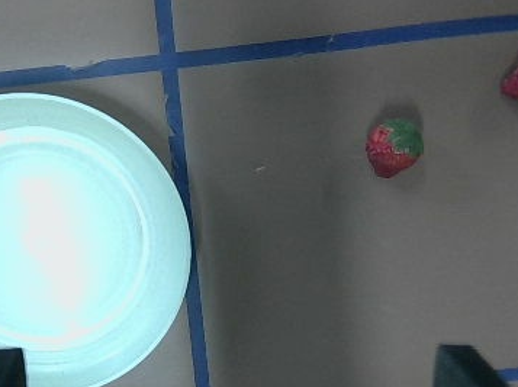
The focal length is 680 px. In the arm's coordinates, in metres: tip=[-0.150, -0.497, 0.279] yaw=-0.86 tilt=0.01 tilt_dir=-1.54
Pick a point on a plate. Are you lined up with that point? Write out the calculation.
Plate: pixel (31, 232)
Where the gripper would land: (203, 168)
Error right in the image ≈ -0.111 m
Error up in the image ≈ -0.039 m
Image right, in the arm's axes = (cos(yaw), sin(yaw)) = (cos(-0.86), sin(-0.86)) = (0.652, -0.758)
Image up, in the arm's axes = (-sin(yaw), cos(yaw)) = (0.758, 0.652)
Move = error right · image right + error up · image up = -0.111 · (0.652, -0.758) + (-0.039) · (0.758, 0.652) = (-0.102, 0.059) m
Goal = tip + move = (-0.150, -0.497) + (-0.102, 0.059) = (-0.252, -0.438) m
Length of the move = √((-0.102)² + 0.059²) = 0.118 m
Lined up (within 0.02 m)? 0.118 ≥ 0.02, so no
